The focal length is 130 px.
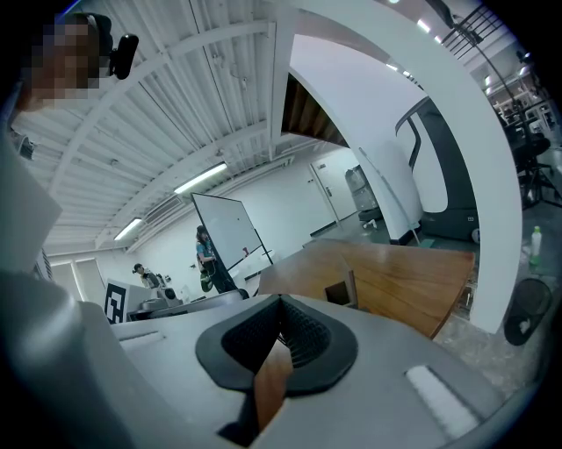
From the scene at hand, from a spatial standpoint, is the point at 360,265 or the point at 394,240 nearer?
the point at 360,265

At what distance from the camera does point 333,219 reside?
3618 mm

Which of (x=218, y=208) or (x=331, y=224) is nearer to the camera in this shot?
(x=218, y=208)

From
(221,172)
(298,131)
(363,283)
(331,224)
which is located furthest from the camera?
(331,224)

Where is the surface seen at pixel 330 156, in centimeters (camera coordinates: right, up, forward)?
(150.4, 213.3, 368.9)

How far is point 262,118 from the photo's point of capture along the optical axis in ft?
6.433

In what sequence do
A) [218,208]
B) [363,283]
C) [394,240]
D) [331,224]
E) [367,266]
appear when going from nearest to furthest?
[363,283] → [367,266] → [394,240] → [218,208] → [331,224]

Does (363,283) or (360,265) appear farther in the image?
(360,265)

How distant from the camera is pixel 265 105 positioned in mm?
1701

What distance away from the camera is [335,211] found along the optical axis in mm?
3581

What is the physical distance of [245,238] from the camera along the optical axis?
1.818 meters

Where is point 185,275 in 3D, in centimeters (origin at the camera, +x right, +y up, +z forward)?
(-273.3, -143.2, 317.1)

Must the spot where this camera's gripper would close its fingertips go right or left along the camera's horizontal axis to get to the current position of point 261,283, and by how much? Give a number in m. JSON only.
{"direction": "left", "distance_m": 0.115}

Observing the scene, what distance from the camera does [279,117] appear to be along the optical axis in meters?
1.812

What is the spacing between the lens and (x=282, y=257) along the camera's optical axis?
3.440 meters

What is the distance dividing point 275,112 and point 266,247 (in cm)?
290.6

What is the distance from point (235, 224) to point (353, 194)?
87.05 inches

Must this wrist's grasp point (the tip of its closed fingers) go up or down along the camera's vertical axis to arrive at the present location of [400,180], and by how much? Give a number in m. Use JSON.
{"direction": "up", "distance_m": 0.472}

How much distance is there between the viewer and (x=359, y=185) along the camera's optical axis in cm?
214.7

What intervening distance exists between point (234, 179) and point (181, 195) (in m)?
1.379

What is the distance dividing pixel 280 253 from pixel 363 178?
8.385 feet

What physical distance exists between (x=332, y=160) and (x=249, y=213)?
2.943m

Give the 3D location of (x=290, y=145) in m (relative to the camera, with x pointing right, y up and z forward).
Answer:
(0.207, 1.973, 2.954)

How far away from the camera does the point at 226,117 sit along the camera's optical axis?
159.3 cm

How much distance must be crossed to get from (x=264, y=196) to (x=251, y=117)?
1927mm

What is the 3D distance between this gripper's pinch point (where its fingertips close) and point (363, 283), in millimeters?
368

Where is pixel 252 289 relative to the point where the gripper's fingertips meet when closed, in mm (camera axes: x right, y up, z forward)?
(-585, -1249, 2397)
